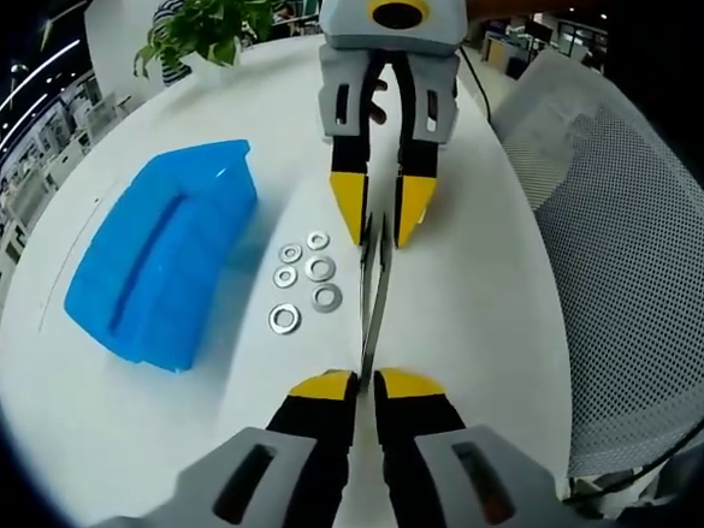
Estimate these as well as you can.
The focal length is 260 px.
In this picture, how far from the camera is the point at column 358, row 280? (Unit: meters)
0.157
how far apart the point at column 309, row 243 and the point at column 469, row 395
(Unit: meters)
0.139
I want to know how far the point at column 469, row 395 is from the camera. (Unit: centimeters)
11.4
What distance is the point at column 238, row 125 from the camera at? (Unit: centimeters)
30.0
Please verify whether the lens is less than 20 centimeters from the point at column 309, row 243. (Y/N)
Y
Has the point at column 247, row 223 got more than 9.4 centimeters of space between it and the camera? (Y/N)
Y
